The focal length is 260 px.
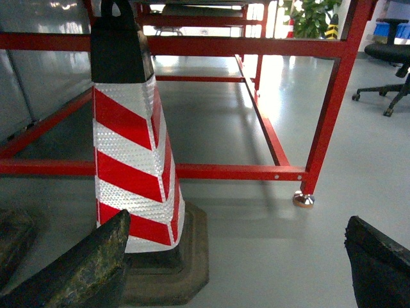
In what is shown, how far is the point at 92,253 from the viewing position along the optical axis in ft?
0.241

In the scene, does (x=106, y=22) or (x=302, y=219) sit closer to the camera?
(x=106, y=22)

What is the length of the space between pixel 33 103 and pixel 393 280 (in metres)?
1.596

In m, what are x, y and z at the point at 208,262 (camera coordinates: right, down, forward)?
(-0.006, 0.286, 0.714)

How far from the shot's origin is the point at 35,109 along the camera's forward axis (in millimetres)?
1324

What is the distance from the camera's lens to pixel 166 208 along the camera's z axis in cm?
60.2

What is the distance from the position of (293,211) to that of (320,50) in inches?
21.16

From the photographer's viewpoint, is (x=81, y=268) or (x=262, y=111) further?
(x=262, y=111)

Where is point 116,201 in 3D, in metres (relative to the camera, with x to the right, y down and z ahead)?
(-0.214, 0.096, 0.581)

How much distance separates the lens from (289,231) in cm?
84.7

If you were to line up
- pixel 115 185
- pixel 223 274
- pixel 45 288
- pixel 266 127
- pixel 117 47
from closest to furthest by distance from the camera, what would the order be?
pixel 45 288 → pixel 117 47 → pixel 115 185 → pixel 223 274 → pixel 266 127

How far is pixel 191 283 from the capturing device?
0.657 m

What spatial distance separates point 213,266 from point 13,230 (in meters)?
0.593

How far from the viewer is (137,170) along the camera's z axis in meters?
0.552

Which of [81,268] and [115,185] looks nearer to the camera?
[81,268]

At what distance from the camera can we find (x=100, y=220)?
608mm

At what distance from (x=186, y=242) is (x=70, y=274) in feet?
2.330

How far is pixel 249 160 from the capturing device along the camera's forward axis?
1.207 metres

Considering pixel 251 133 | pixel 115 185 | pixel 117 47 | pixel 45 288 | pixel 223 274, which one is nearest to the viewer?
pixel 45 288

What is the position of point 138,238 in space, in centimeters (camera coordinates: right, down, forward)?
(-17.7, 19.2, 62.3)

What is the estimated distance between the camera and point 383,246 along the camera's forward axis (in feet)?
0.256

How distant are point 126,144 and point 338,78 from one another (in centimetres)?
58.6

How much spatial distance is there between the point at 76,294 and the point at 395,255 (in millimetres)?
89
